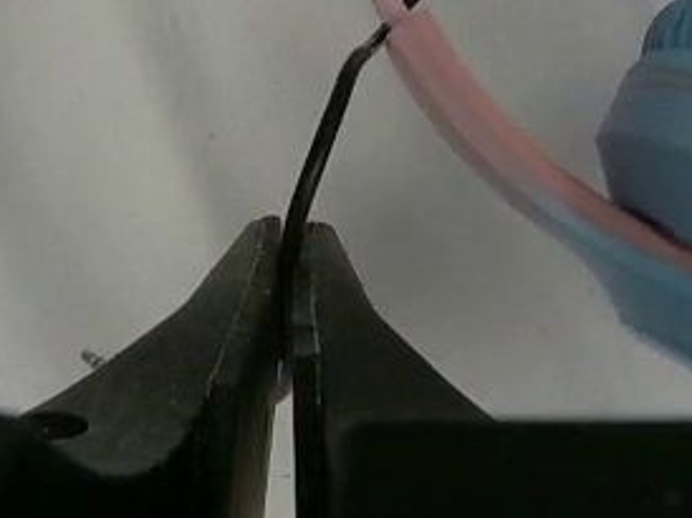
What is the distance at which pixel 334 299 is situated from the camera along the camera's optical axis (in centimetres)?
11.2

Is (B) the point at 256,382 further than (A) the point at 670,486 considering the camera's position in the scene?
Yes

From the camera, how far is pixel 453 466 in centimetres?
3.4

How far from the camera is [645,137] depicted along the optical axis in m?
0.140

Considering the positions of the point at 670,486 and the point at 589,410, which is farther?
the point at 589,410

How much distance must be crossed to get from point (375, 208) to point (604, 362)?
9.1 cm

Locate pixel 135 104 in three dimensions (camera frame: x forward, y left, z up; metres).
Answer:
(0.304, 0.066, 0.048)

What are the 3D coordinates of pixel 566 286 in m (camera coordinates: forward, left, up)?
(0.328, -0.072, -0.008)

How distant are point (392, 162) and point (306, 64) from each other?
0.139ft

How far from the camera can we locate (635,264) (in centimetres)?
14.1

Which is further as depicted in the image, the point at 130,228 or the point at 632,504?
the point at 130,228

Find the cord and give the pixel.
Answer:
(337, 109)

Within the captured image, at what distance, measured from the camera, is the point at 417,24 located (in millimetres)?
154

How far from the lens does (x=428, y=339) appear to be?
31.8 centimetres

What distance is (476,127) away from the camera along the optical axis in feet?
0.494

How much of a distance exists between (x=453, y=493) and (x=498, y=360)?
0.960 ft

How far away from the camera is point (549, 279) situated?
0.327 metres
